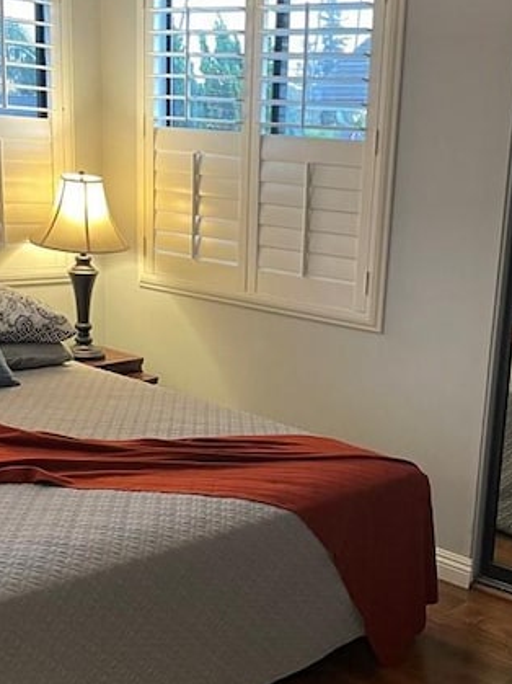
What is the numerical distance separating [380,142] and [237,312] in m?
1.04

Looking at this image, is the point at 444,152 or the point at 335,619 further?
the point at 444,152

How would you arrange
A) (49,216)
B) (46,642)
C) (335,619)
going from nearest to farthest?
1. (46,642)
2. (335,619)
3. (49,216)

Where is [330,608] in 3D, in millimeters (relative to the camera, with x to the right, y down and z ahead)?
(215, 776, 2884)

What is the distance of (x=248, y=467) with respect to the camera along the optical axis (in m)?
2.96

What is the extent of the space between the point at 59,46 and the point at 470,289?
2.22m

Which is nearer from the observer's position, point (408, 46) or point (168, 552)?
point (168, 552)

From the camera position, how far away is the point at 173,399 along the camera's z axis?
3.63 meters

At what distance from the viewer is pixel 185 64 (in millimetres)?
4457

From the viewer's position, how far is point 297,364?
4.19 m

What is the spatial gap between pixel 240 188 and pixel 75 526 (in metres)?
2.13

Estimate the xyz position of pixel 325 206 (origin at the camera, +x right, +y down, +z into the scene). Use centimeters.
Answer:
(27, -52, 397)

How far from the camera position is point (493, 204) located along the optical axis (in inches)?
136

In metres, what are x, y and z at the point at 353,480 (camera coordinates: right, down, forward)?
(0.28, 0.41, 2.93)

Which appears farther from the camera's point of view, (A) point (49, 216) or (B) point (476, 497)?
(A) point (49, 216)

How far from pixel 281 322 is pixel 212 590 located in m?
1.84

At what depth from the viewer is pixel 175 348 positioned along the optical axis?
15.5 ft

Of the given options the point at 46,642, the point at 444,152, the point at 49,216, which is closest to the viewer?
the point at 46,642

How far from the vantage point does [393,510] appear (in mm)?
3003

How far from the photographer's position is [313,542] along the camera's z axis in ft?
9.11

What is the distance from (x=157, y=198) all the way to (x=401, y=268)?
54.2 inches

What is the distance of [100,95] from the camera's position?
484 centimetres

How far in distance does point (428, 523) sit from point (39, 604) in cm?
137
